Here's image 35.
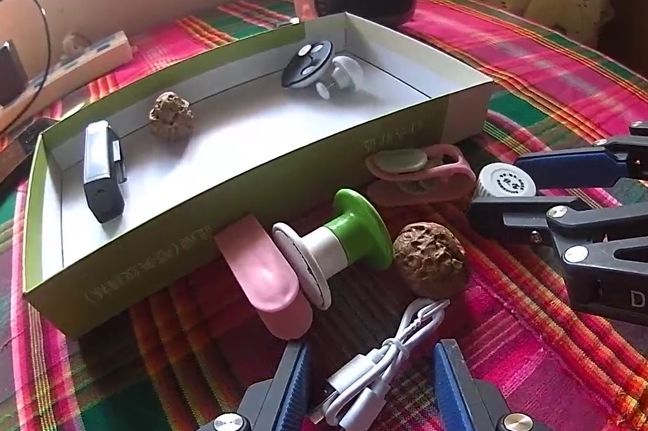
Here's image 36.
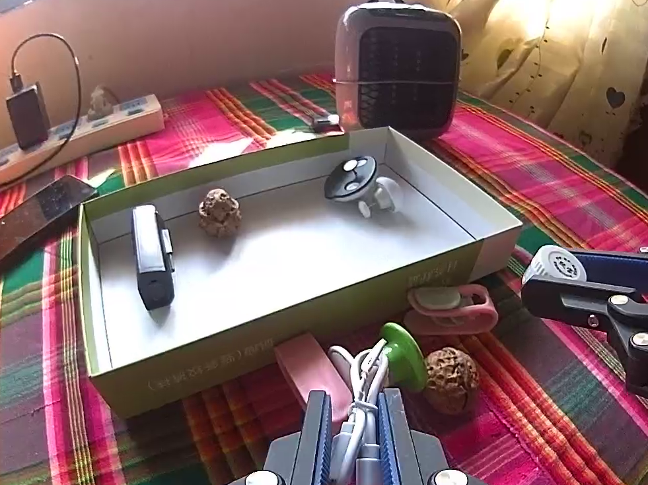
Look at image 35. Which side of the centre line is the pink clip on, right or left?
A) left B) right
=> B) right
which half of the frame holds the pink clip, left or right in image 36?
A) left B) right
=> B) right
